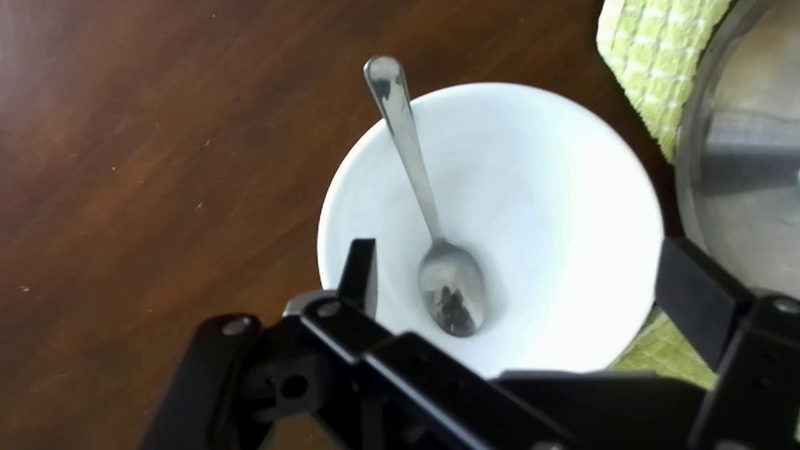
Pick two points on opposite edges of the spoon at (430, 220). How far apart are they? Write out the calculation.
Physical size ~ 12.5 cm
Opposite edges: (376, 57), (469, 335)
Size in pixels = sqrt((469 - 376)**2 + (335 - 57)**2) = 293 px
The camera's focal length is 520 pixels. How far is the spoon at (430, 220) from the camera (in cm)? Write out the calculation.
Distance from the camera = focal length * physical size / size in pixels = 520 * 12.5 / 293 = 22.2 cm
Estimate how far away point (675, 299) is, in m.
0.150
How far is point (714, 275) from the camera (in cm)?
13.1
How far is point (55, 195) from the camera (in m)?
0.248
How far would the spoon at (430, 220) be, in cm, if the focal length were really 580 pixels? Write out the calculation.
Distance from the camera = focal length * physical size / size in pixels = 580 * 12.5 / 293 = 24.7 cm
